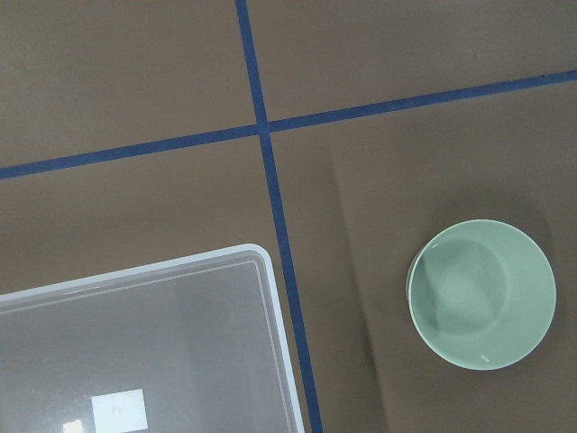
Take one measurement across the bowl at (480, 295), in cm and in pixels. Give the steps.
Real size ≈ 12.4 cm
Opposite edges: (481, 219), (481, 370)
Size in pixels = 370 − 219 = 151 px
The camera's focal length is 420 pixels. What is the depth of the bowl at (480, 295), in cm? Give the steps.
Depth = focal length × real size / size in pixels = 420 × 12.4 / 151 = 34.5 cm
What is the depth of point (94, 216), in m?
0.37
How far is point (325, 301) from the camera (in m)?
0.37
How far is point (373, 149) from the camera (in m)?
0.38
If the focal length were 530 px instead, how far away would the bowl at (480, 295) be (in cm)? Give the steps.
Depth = focal length × real size / size in pixels = 530 × 12.4 / 151 = 43.5 cm
